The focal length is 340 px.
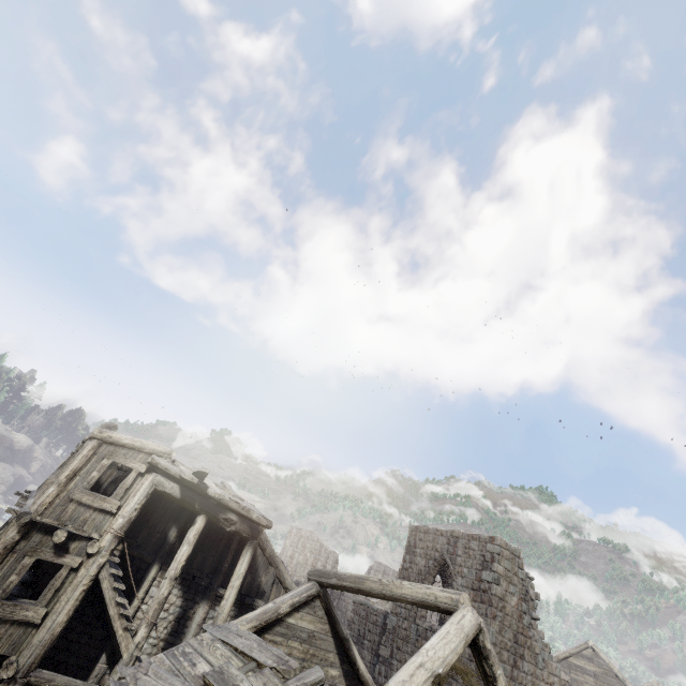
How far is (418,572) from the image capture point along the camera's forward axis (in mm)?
18562

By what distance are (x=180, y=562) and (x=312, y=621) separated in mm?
4881

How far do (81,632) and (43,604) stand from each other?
2.84 meters

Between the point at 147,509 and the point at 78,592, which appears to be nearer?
the point at 78,592

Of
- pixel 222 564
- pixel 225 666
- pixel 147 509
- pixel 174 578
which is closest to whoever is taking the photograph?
pixel 225 666

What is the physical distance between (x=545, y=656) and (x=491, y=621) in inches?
218

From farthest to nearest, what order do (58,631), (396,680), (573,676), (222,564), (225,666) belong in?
(573,676) > (222,564) > (58,631) > (225,666) > (396,680)

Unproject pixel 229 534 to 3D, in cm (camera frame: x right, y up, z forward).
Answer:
(-479, -810, 1452)

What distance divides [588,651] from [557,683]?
1041cm

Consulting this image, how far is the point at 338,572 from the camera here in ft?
31.3

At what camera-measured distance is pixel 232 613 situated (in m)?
13.8

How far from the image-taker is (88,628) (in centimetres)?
1107

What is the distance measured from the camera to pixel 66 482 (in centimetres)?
1022

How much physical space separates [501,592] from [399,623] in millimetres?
5834

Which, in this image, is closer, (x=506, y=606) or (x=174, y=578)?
(x=174, y=578)

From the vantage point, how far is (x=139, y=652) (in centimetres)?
1001

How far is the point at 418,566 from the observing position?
740 inches

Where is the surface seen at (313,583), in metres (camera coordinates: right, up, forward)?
(-0.84, -6.83, 9.73)

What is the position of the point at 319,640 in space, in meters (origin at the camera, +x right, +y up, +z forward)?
(-0.63, -8.16, 9.41)

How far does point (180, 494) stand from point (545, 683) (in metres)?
17.9

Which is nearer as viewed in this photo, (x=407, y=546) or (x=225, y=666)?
(x=225, y=666)

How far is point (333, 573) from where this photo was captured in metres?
9.59

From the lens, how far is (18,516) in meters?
9.16
